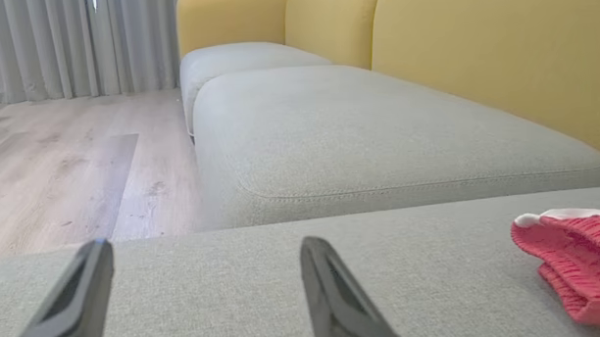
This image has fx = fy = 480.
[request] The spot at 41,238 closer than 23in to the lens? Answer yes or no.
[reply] no
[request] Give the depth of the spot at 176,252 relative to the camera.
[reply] 15.3in
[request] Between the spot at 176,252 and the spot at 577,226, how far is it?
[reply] 10.8in
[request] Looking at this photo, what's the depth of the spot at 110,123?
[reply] 98.3in
